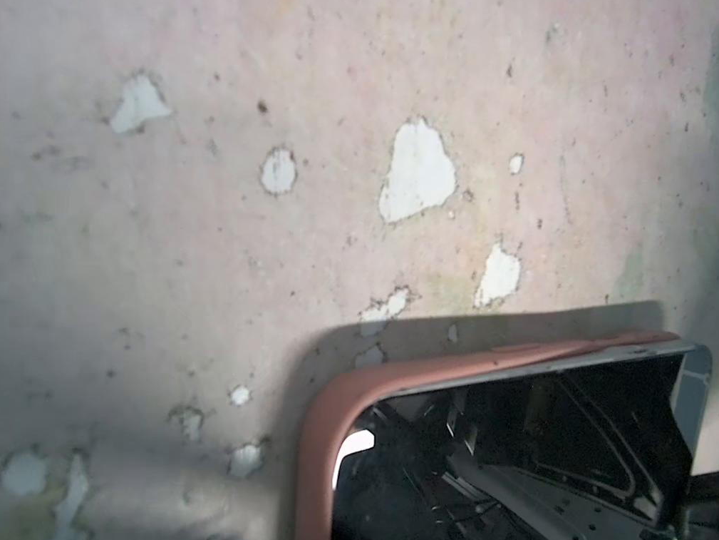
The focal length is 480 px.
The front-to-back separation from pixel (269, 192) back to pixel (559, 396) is 4 cm.
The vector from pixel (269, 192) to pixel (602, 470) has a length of 12 cm.
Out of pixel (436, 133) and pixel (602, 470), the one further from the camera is pixel (602, 470).
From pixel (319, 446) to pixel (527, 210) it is 8 cm.
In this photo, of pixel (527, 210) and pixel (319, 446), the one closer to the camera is pixel (319, 446).
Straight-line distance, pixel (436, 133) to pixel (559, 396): 7 cm.
